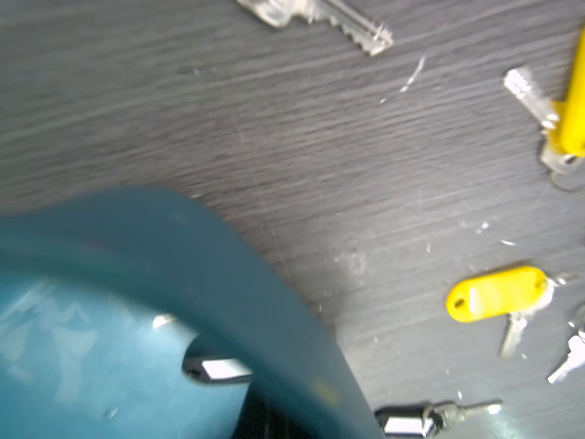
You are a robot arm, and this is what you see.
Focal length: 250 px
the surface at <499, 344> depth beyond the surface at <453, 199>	4 centimetres
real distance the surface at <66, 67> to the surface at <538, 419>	31 centimetres
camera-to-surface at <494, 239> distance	12 centimetres
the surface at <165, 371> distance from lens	11 centimetres
